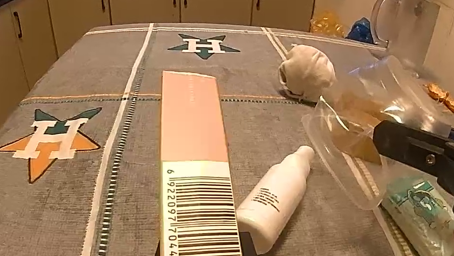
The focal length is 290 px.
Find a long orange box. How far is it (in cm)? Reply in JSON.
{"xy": [196, 172], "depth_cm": 9.6}
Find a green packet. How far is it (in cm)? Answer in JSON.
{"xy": [423, 220], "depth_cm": 16.2}
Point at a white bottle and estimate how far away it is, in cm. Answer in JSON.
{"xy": [275, 201], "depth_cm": 16.4}
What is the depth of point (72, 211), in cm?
18.5
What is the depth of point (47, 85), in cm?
31.6
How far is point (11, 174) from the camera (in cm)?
20.3
